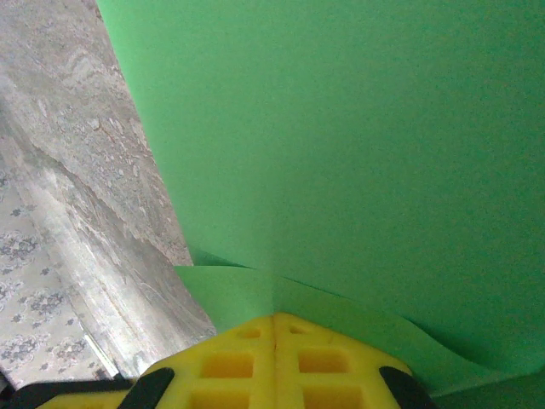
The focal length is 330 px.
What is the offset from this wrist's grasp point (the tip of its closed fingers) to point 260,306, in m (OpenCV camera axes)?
(-0.005, -0.006, 0.004)

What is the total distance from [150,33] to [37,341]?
2.236ft

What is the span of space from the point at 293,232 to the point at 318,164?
19 mm

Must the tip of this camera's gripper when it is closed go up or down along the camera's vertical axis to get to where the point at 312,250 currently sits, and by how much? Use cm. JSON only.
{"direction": "up", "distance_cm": 2.5}

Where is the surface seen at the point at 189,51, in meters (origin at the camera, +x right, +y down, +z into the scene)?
(-0.020, -0.037, 0.079)

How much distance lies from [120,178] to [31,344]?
60.8 cm

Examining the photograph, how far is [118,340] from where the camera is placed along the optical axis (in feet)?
1.131

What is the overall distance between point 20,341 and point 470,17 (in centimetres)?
73.0

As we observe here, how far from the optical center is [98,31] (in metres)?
0.104

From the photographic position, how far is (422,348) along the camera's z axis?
63mm

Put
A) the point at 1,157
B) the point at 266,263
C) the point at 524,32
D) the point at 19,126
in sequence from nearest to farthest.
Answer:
the point at 524,32, the point at 266,263, the point at 19,126, the point at 1,157

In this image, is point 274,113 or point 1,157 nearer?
point 274,113

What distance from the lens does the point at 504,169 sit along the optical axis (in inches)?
1.74

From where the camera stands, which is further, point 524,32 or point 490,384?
point 490,384

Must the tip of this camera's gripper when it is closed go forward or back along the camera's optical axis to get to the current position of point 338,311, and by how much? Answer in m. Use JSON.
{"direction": "back", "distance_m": 0.018}

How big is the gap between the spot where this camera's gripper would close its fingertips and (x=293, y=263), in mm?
25

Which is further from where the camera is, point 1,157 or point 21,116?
point 1,157

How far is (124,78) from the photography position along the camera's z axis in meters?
0.104

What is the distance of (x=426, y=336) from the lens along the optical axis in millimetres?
61

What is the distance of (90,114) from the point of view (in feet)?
0.453

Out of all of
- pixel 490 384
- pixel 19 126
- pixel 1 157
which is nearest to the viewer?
pixel 490 384

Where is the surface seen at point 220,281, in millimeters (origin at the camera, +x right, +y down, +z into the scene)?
(-17, 25, 108)

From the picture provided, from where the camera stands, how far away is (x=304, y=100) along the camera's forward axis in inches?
2.43

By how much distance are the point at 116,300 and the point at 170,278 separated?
148 mm

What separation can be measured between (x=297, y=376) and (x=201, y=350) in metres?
0.022

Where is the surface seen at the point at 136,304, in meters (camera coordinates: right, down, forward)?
(-0.089, 0.065, 0.216)

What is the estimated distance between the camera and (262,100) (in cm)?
6.9
